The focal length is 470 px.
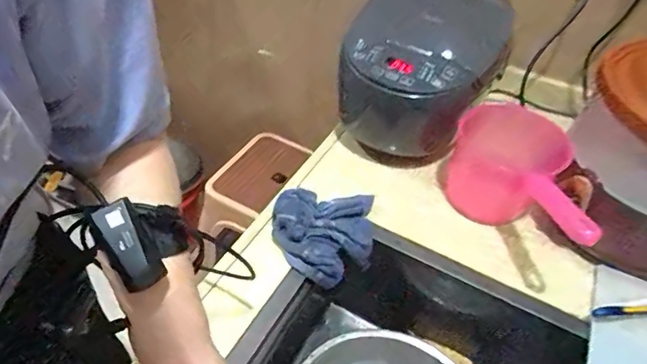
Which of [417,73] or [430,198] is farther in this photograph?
[430,198]

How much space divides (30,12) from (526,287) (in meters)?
0.642

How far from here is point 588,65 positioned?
87.1 centimetres

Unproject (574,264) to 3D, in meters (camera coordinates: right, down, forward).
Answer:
(0.353, 0.120, 0.704)

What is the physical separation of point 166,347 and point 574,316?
51.6cm

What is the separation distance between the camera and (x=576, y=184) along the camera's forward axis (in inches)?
25.74

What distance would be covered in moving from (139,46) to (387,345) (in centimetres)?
58.9

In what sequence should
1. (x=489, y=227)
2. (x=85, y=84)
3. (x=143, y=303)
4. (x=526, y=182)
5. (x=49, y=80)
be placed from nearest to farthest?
1. (x=49, y=80)
2. (x=85, y=84)
3. (x=143, y=303)
4. (x=526, y=182)
5. (x=489, y=227)

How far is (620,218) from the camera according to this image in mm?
635

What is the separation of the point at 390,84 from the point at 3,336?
535mm

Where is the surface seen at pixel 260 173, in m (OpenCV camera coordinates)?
(-0.166, -0.020, 1.221)

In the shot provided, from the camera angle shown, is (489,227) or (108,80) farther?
(489,227)

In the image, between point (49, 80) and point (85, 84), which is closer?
point (49, 80)

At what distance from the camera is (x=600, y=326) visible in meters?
0.613

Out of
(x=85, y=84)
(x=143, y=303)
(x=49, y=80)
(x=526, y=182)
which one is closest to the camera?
(x=49, y=80)

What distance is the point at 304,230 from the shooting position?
0.637m

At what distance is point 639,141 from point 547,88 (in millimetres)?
407

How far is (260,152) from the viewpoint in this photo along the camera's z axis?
125.8 cm

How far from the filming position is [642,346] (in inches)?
23.62

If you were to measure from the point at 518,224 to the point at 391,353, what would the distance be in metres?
0.275

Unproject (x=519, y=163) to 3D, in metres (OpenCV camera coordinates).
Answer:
(0.259, -0.022, 0.668)

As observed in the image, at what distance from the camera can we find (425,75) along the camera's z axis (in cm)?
66.8

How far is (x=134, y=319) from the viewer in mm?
376
